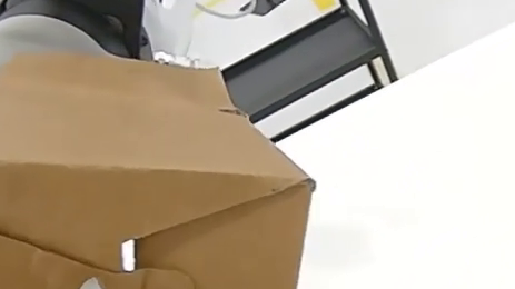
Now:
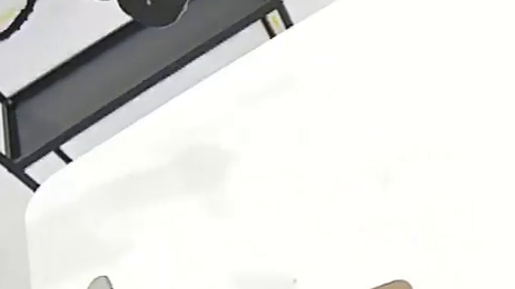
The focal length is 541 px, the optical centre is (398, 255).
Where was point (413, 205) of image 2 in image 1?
out of view
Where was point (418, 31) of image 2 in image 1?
[505, 103]
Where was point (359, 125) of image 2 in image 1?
[432, 198]
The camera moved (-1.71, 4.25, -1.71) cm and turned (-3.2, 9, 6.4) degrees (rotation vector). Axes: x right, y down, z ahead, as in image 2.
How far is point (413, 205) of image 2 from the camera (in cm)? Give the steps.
Same point in image 1: out of view, so can't triangulate
Depth by eye ≈ 40.8 cm
